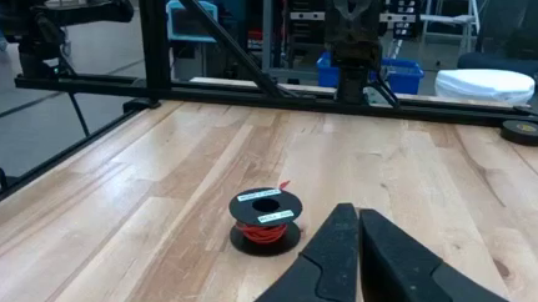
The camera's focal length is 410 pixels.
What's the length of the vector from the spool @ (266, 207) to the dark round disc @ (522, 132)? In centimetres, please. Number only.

48.3

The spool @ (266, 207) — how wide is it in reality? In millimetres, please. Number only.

49

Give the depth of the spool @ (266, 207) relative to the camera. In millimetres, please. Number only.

384

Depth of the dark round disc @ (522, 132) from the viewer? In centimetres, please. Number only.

66.3

